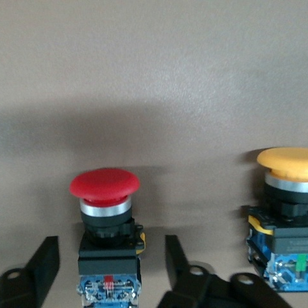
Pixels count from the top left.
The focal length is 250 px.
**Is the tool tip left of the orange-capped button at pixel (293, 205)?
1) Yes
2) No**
1) Yes

